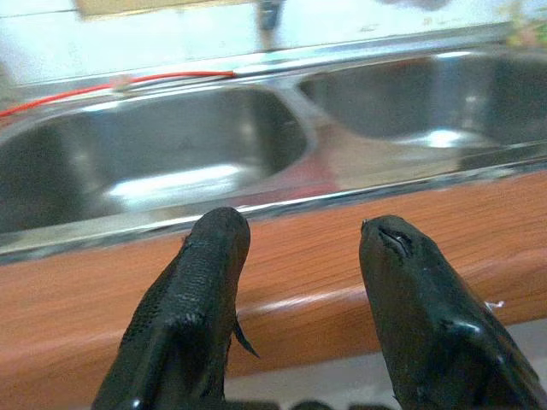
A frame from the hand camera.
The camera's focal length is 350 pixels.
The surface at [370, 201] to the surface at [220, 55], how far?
51.5 centimetres
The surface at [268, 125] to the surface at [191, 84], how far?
15.8 centimetres
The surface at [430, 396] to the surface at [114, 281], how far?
12.4 centimetres
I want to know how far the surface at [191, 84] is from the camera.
54.9 centimetres
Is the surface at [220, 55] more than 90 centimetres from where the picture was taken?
No
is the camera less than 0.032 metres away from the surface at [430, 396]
No
